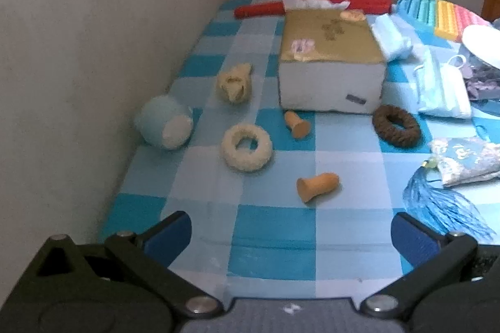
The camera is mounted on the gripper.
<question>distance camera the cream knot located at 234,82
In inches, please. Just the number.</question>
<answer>11.2</answer>
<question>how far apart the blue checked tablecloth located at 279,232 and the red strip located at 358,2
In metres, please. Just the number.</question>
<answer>0.438</answer>
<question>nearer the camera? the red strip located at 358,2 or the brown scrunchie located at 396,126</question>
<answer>brown scrunchie</answer>
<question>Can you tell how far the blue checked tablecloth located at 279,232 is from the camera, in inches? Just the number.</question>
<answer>7.9</answer>
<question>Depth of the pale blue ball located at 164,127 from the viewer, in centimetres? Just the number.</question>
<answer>23.1</answer>
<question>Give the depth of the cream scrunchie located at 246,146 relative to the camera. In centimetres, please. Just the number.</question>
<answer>25.9</answer>
